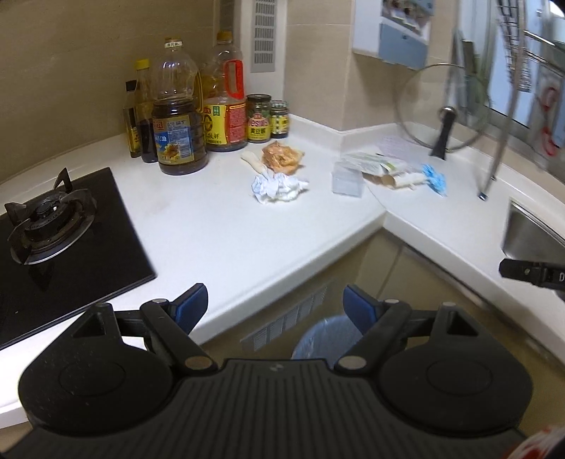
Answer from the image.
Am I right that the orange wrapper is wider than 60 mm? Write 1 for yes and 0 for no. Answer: 1
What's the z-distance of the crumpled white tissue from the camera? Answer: 423 mm
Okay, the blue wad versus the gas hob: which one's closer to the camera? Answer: the gas hob
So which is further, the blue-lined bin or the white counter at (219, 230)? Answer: the blue-lined bin
